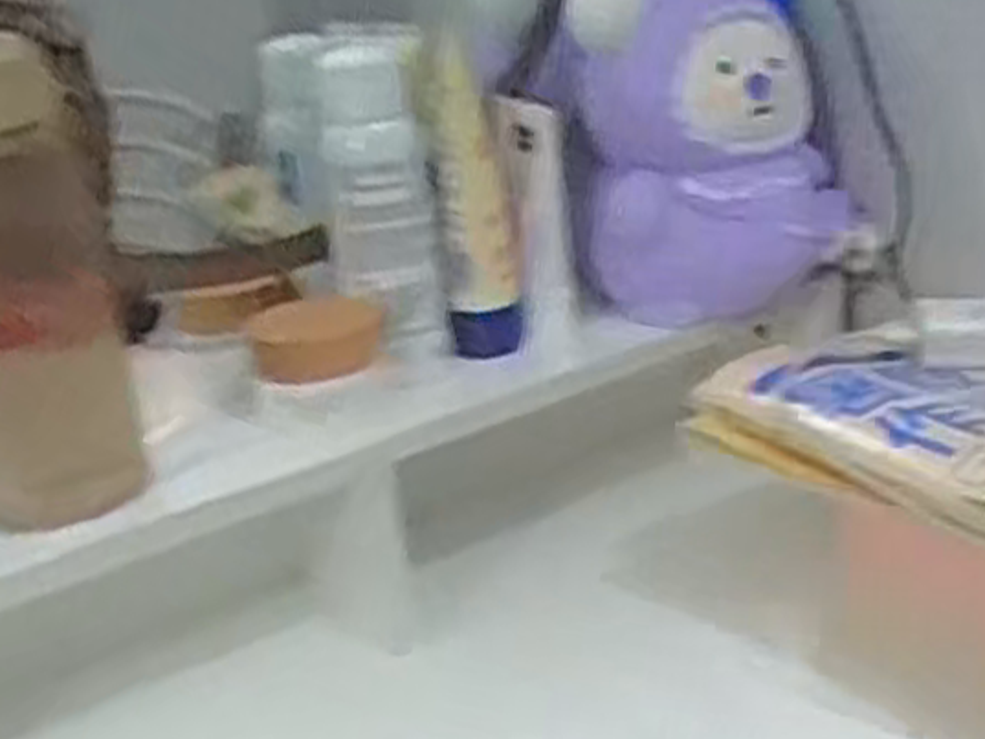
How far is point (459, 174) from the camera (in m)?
0.61
